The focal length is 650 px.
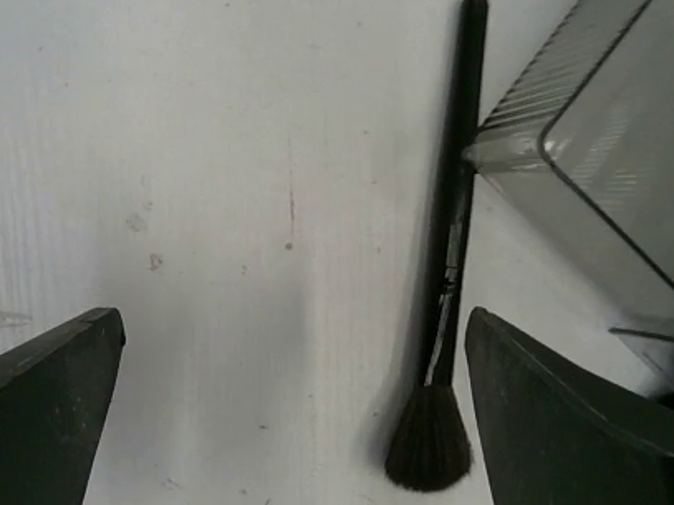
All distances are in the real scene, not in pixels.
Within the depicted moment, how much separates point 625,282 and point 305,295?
13.5 centimetres

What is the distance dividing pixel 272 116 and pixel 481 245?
0.318 ft

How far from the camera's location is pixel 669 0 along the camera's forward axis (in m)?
0.29

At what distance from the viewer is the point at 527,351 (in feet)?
0.38

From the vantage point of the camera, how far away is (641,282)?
0.846ft

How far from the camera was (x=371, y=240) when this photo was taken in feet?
0.81

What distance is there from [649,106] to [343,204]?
0.15 metres

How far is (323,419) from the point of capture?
0.24m

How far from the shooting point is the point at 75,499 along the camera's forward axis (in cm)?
12.4

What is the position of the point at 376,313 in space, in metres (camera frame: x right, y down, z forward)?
(0.015, 0.023, 0.249)

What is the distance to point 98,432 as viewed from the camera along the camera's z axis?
137 mm

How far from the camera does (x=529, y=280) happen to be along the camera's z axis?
0.880 feet

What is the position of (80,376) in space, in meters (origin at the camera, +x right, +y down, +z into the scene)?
(-0.050, 0.024, 0.125)

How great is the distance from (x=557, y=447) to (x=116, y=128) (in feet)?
0.59

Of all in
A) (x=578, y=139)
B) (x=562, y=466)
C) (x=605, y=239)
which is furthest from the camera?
(x=578, y=139)

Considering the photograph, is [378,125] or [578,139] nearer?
[378,125]

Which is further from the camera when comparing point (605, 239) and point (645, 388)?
point (645, 388)

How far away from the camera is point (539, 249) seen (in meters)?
0.27

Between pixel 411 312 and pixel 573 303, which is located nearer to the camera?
pixel 411 312

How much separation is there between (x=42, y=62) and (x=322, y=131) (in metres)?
0.10

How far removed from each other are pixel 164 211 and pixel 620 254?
16.9 centimetres

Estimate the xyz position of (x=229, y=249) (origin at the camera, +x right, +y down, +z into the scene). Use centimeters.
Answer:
(-3.9, -0.1, 23.3)

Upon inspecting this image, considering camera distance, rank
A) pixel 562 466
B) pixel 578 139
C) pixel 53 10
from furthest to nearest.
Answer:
pixel 578 139 → pixel 53 10 → pixel 562 466
